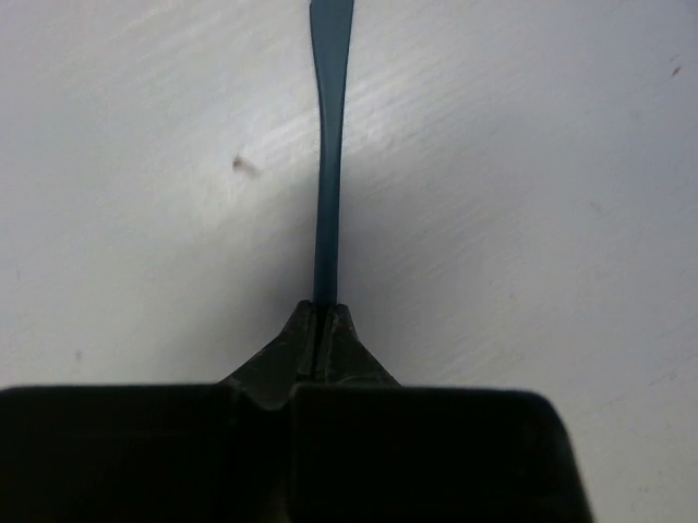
Query: What depth would a depth sensor at the camera report for pixel (423, 198)? No need to be exact.
Result: About 145 millimeters from the camera.
Query: is the camera less than 210 millimeters away from pixel (588, 53)
Result: yes
Query: how far away is pixel (542, 99) from the camera in this shot
No need to be exact.
Result: Pixel (542, 99) sits about 141 millimeters away.
Query: how far away is pixel (171, 230) from the camera in this shot
No need to be exact.
Result: 142 millimeters from the camera.
Query: If I'm looking through this camera, how far away is pixel (602, 435)? No need to be exact.
Result: Approximately 165 millimeters.
Query: How far off is pixel (218, 217) from whoever took this picture? No need to be exact.
Result: Depth: 142 millimeters.
Query: Tell me how far into the scene pixel (211, 135) sits, measured from the camera. No need to be exact.
Result: It's about 137 millimeters away.
